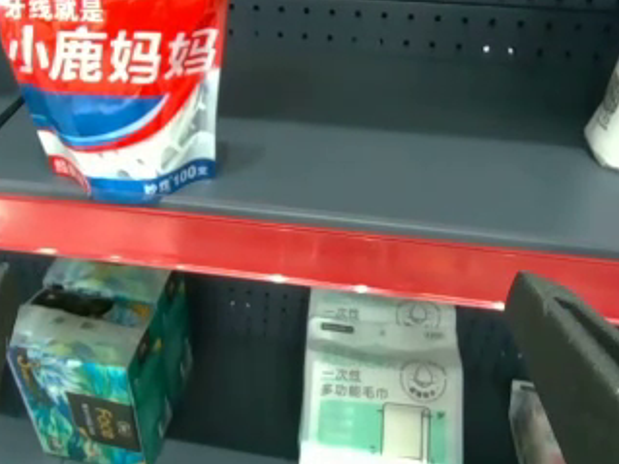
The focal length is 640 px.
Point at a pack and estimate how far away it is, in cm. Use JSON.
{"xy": [109, 24], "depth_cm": 38.2}
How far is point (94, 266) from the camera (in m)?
0.74
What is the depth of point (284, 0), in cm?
62.9
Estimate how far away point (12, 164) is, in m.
0.49
